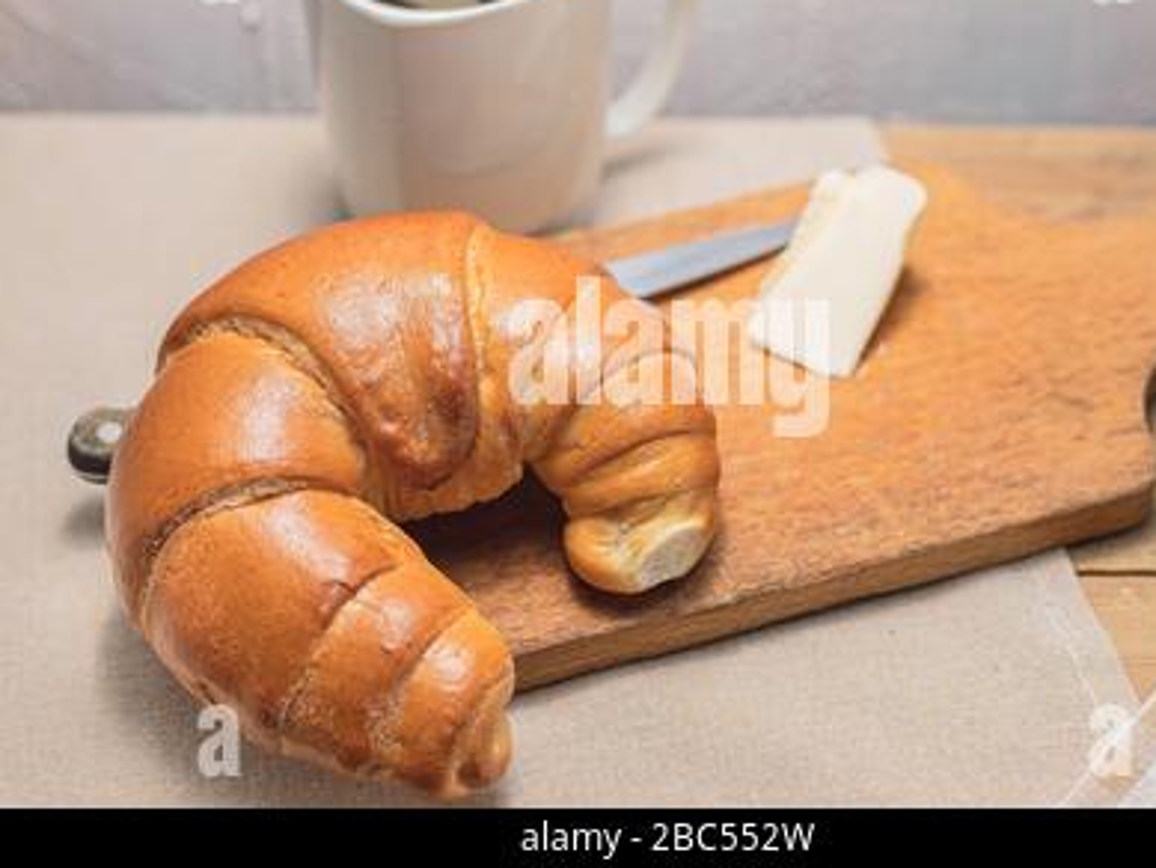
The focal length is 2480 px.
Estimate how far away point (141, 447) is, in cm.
59.8
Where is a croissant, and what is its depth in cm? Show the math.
Location: (381, 447)
Opposite edges: (161, 655), (625, 298)
Size in the image = sqrt((625 - 161)^2 + (655 - 298)^2) = 585 px
True size ≈ 14.1 cm
Distance from the camera = focal length * true size / size in the image = 2480 * 14.1 / 585 = 59.8 cm
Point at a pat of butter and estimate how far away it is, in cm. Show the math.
Location: (839, 269)
Opposite edges: (791, 361), (893, 170)
Size in the image = sqrt((893 - 791)^2 + (361 - 170)^2) = 217 px
True size ≈ 6.1 cm
Distance from the camera = focal length * true size / size in the image = 2480 * 6.1 / 217 = 69.7 cm
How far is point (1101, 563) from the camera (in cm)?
66.6
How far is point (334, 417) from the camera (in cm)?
60.4
